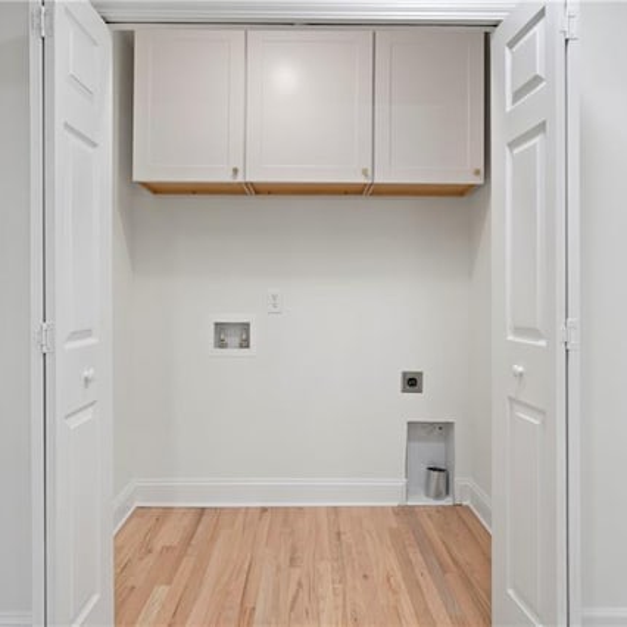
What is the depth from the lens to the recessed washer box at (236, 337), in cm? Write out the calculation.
Opposite edges: (210, 331), (258, 331)
True size across the view ≈ 26.1 cm
Size in pixels = 258 − 210 = 48 px
Focal length ≈ 600 px
Distance = focal length × true size ÷ size in pixels = 600 × 26.1 ÷ 48 = 326.2 cm
